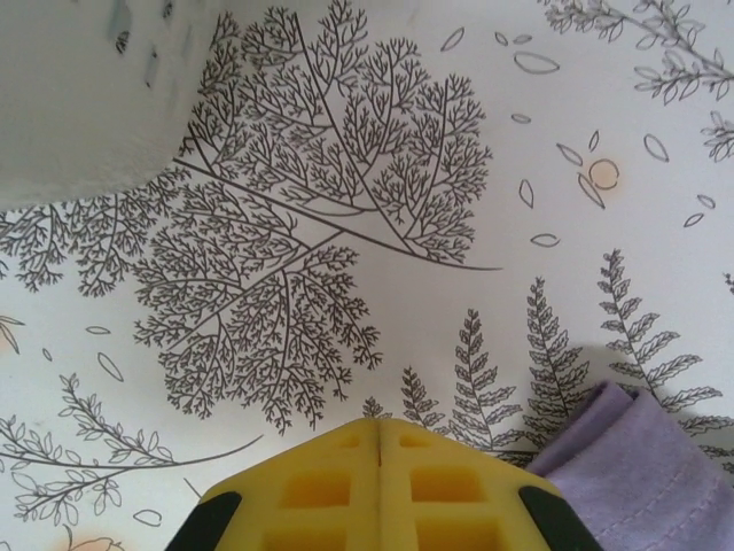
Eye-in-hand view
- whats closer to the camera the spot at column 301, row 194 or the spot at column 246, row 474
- the spot at column 246, row 474
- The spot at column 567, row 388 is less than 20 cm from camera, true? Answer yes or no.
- yes
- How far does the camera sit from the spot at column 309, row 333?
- about 11.0 cm
